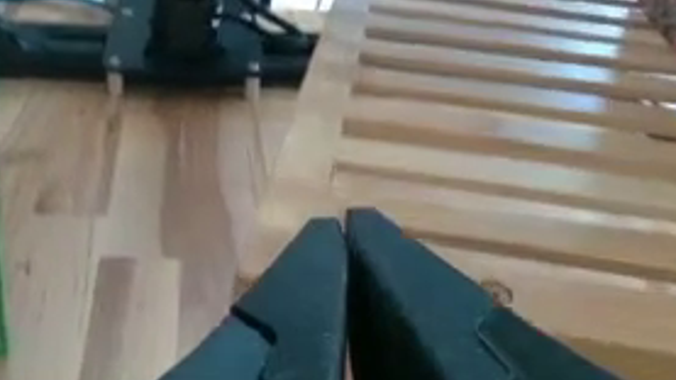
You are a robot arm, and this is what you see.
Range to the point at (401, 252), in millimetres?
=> 89 millimetres or so.
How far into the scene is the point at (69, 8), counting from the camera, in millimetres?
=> Somewhere near 711 millimetres.
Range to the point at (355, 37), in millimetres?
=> The point at (355, 37) sits about 307 millimetres away.
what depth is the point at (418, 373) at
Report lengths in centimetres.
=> The camera is 7.1 centimetres from the point at (418, 373).
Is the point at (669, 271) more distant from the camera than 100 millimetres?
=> Yes.
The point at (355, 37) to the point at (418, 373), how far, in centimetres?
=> About 24.9 centimetres apart.
